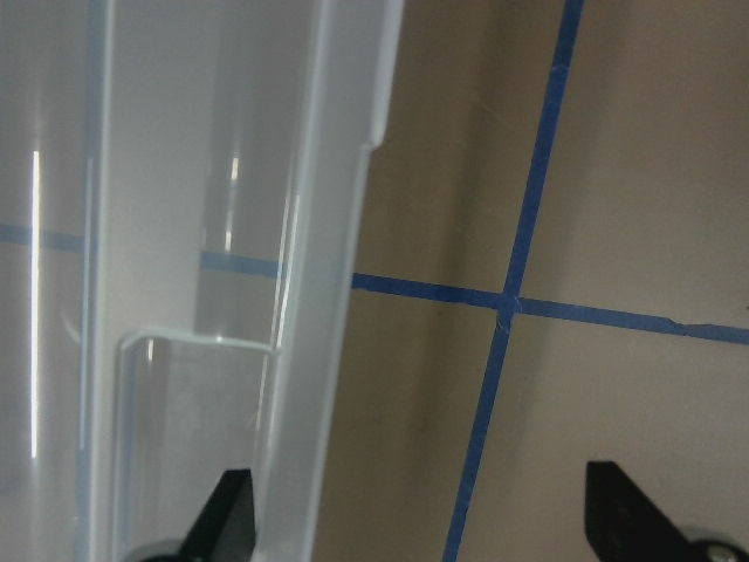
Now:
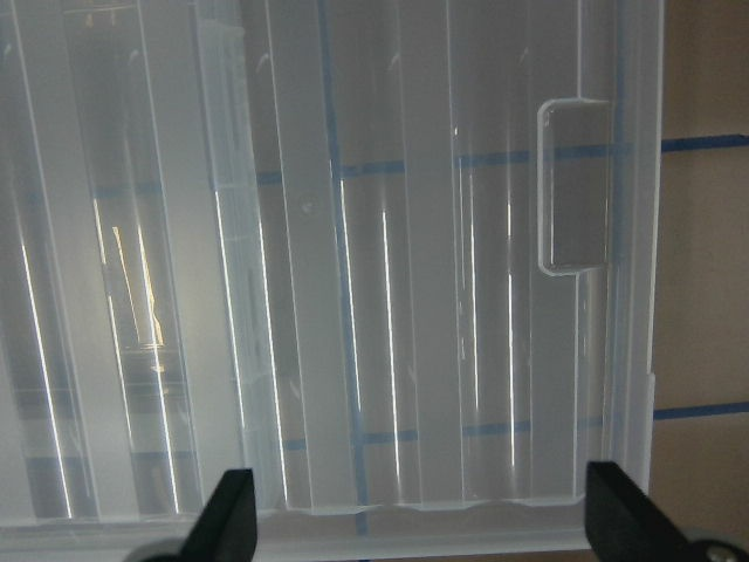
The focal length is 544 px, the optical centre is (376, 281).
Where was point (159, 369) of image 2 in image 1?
out of view
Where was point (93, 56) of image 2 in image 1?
out of view
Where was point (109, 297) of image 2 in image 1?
out of view
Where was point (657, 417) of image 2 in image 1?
out of view
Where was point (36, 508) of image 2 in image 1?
out of view
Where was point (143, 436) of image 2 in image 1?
out of view
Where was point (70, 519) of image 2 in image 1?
out of view
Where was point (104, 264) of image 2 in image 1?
out of view
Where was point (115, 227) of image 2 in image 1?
out of view
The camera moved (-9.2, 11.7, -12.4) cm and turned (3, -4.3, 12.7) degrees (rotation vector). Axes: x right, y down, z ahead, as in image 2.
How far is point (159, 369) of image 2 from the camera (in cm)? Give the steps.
Same point in image 1: out of view, so can't triangulate
Estimated depth ≈ 47.4 cm
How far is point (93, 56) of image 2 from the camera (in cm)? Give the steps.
Same point in image 1: out of view, so can't triangulate
Estimated depth ≈ 42.3 cm
